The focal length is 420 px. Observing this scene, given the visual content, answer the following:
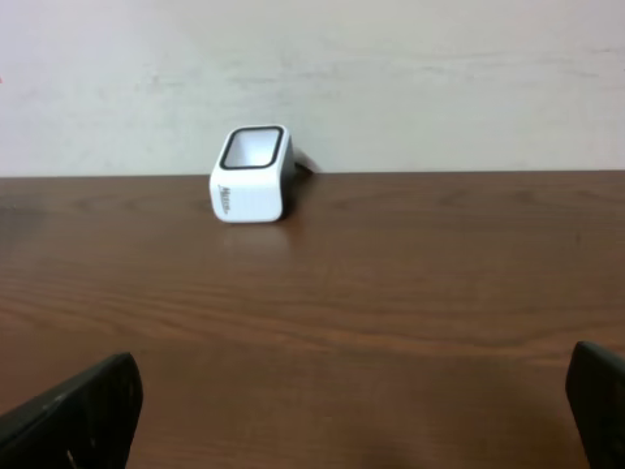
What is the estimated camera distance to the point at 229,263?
1.452 ft

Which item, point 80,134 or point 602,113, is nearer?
point 602,113

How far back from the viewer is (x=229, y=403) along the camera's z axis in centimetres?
29.3

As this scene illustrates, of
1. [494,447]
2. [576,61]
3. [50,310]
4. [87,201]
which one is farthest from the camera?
[87,201]

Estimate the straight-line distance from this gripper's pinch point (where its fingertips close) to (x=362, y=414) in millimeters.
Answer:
194

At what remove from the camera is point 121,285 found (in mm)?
435

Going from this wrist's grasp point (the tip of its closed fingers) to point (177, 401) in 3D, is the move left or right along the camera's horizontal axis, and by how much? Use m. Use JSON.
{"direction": "left", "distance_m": 0.100}

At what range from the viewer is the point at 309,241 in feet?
1.50

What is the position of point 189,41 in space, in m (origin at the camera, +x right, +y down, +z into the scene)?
(-0.161, -0.255, 0.567)

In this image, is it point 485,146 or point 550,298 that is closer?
point 550,298

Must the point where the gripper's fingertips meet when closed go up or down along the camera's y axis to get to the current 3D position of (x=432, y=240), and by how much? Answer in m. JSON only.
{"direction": "up", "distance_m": 0.028}

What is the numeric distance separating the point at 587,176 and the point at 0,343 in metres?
0.64

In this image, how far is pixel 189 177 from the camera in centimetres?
66.4

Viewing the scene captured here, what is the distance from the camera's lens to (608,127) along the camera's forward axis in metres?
0.48

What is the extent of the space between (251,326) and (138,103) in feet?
1.43

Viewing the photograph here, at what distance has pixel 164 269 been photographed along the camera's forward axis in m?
0.45

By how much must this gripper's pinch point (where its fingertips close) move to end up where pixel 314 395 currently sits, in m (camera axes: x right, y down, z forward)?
(-0.005, 0.075, 0.193)

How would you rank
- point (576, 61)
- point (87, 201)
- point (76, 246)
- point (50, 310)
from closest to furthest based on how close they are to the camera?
point (50, 310) < point (576, 61) < point (76, 246) < point (87, 201)

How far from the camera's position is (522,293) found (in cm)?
33.9

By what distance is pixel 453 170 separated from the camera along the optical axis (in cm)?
56.1

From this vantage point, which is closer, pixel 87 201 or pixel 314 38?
pixel 314 38

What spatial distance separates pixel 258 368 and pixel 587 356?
0.860 feet

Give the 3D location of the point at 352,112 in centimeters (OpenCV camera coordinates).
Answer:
(5.4, -16.2, 55.8)

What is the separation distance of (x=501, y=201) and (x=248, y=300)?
1.003 feet

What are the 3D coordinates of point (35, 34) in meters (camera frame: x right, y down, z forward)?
(-0.388, -0.281, 0.620)

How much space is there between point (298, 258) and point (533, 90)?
345 millimetres

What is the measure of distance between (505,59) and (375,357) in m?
0.39
